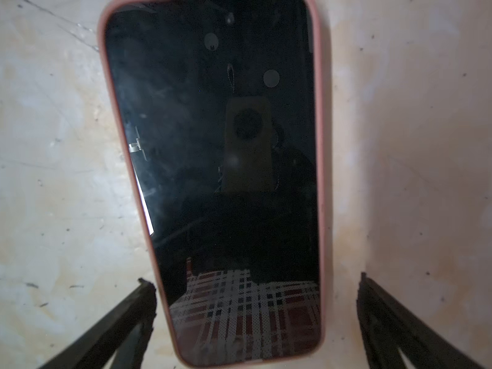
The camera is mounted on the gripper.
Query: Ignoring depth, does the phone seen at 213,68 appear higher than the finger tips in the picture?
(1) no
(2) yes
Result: 2
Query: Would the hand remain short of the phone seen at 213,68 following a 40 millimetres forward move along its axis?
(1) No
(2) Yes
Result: 1
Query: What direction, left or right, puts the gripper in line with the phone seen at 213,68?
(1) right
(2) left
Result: 2
